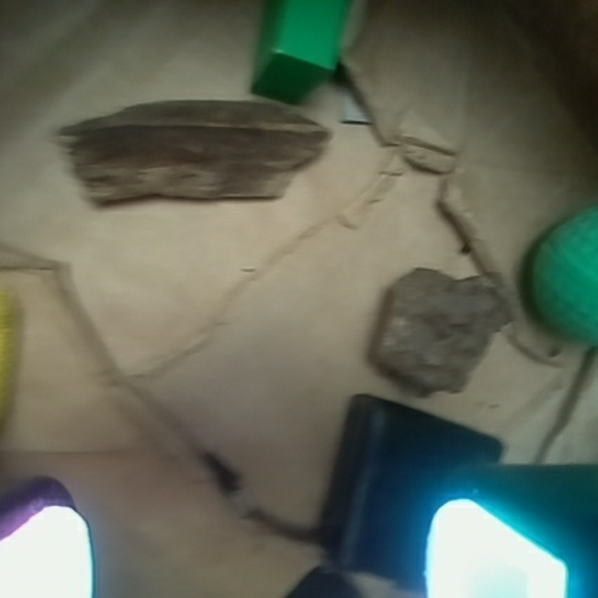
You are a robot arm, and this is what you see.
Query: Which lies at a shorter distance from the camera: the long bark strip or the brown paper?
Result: The long bark strip
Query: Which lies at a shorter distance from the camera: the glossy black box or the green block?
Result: The green block
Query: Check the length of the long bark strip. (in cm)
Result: 7 centimetres
